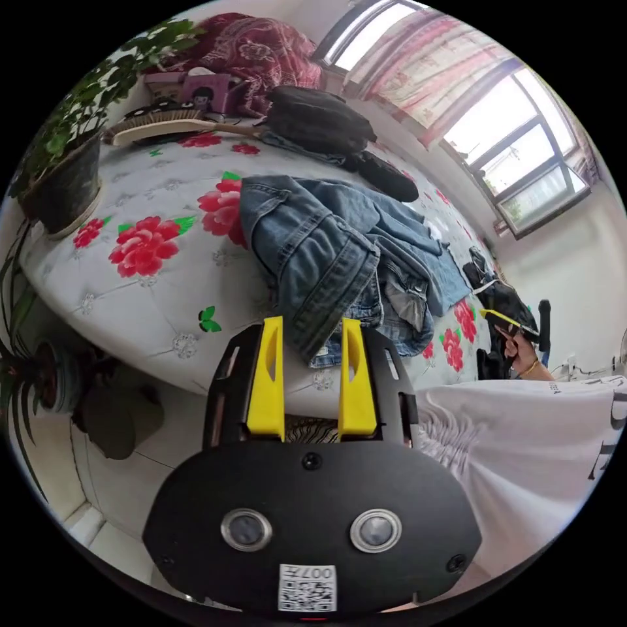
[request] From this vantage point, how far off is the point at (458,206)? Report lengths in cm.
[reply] I'd estimate 154.8 centimetres.
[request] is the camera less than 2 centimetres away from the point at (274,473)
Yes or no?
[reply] no
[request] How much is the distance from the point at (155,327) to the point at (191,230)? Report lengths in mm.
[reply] Just about 194 millimetres.
